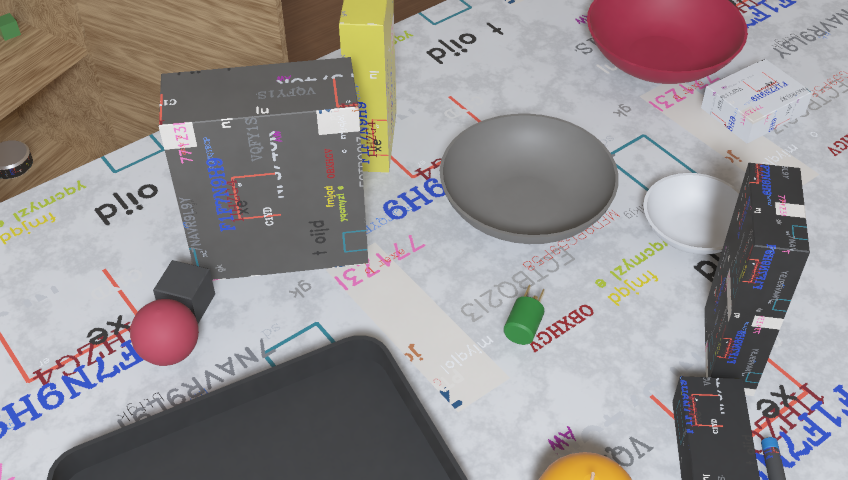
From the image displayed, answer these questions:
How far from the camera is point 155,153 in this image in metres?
1.067

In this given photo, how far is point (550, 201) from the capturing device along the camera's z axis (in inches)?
39.88

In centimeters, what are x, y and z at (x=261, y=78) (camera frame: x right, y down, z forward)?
(-13.0, -12.9, 85.3)

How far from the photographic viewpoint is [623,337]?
0.908 m

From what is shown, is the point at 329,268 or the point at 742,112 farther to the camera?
the point at 742,112

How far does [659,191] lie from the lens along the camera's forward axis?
3.275ft

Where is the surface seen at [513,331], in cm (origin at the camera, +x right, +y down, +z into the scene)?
(7.5, 7.7, 89.2)

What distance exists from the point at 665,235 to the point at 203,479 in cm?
44.8

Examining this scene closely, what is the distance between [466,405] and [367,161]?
0.287m

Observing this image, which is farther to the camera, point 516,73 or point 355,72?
point 516,73

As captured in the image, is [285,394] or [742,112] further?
[742,112]

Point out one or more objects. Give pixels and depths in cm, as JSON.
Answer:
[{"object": "bowl", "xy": [691, 211], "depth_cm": 100.3}]

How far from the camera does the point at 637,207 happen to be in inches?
39.87

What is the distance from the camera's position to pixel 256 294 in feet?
3.091

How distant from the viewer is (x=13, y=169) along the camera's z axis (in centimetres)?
211.9

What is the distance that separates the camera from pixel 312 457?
2.712 feet

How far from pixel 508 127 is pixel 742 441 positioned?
39.3cm

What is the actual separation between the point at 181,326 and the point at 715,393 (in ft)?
1.394
